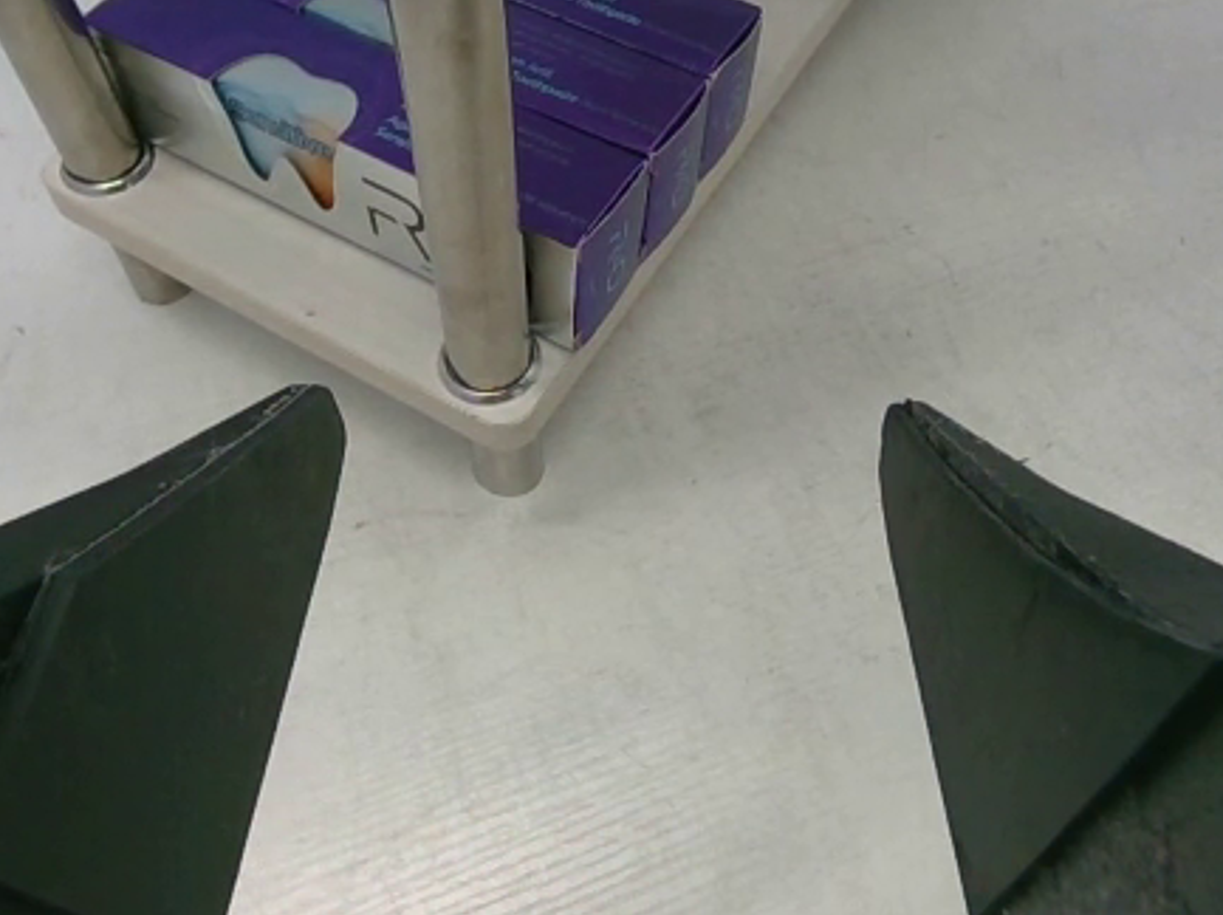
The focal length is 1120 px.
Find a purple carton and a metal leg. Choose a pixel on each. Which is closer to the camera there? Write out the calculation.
Purple carton: pixel (275, 100), depth ≈ 33.2 cm
Metal leg: pixel (509, 473), depth ≈ 36.5 cm
Compare the depths: 33.2 < 36.5
Closer to the camera: purple carton
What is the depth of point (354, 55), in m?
0.342
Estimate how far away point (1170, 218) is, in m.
0.468
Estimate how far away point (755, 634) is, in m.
0.353
